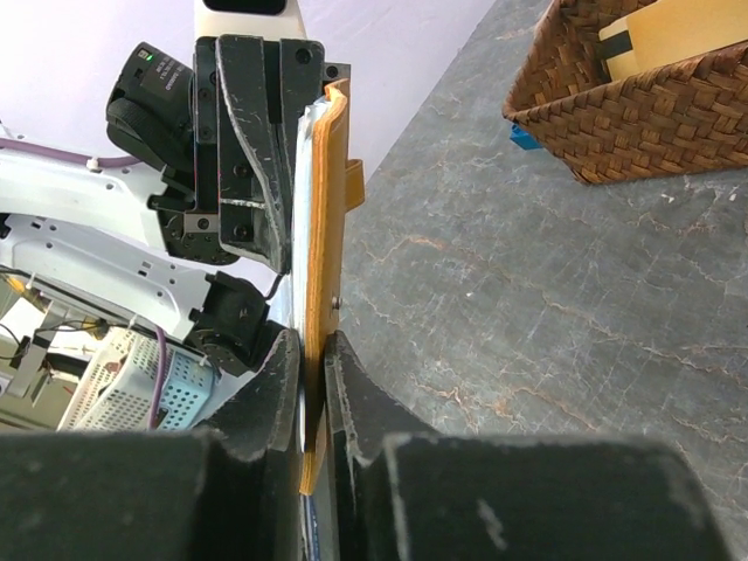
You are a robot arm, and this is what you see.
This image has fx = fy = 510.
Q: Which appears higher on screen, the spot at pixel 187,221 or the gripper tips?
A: The spot at pixel 187,221
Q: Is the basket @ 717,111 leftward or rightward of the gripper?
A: Right
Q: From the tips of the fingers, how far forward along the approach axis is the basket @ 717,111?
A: 4.7 in
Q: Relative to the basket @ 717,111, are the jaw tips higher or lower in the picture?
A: Lower
